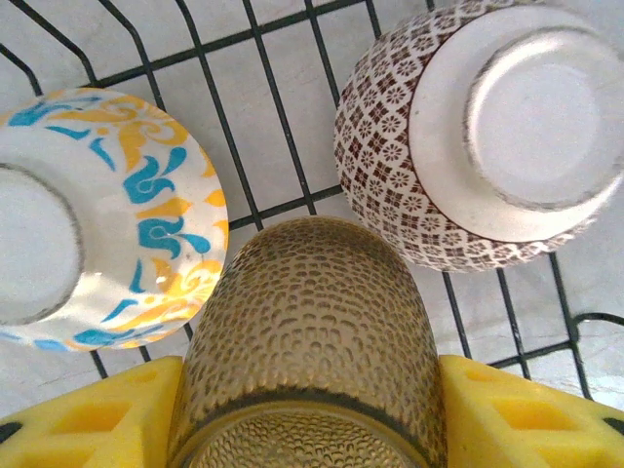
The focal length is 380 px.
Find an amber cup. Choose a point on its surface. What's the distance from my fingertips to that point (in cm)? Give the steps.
Where the fingertips would meet: pixel (309, 380), depth: about 9.3 cm
Amber cup: pixel (310, 366), depth: about 6.8 cm
Forward = object depth - fingertip depth = 6.8 - 9.3 = -2.5 cm
Right of the fingertips: about 0.0 cm
Down from the fingertips: about -1.2 cm
Straight-line distance = sqrt(forward^2 + right^2 + down^2) = sqrt((-2.5)^2 + 0.0^2 + (-1.2)^2) = 2.8 cm
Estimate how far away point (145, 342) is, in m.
0.18
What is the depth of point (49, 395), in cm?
21.9
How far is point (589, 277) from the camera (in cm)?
20.5
